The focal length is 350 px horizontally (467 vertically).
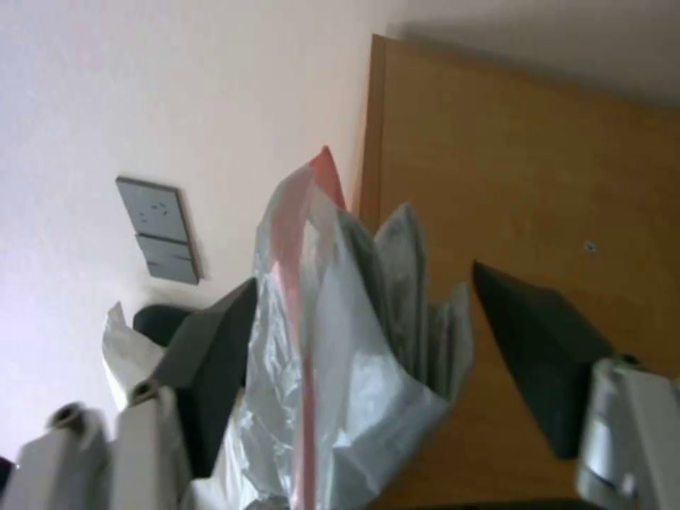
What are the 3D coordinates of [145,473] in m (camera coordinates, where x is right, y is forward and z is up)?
(-0.038, 0.066, -0.032)

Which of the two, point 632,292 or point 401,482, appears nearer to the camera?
point 401,482

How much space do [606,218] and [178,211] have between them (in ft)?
1.65

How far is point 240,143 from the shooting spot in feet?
1.37

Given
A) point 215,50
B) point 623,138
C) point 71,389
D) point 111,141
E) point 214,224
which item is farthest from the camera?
point 71,389

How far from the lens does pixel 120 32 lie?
349 millimetres

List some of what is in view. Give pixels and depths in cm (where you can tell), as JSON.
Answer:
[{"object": "table", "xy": [524, 184], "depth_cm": 24.7}, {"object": "bag", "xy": [341, 341]}]

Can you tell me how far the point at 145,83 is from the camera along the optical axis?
383mm

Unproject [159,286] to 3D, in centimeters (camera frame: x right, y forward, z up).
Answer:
(-34.2, 64.3, -4.4)

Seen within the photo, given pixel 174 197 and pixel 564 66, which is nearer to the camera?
pixel 564 66

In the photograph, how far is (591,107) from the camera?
0.31 meters

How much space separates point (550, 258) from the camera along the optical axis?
217 millimetres

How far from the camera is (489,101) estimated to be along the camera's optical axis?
29.0 cm

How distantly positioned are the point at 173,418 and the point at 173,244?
527 mm

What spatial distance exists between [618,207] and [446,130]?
13.2 centimetres

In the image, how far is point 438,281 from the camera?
0.643 ft

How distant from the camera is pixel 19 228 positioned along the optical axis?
58.0 cm

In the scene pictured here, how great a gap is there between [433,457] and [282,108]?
12.48 inches
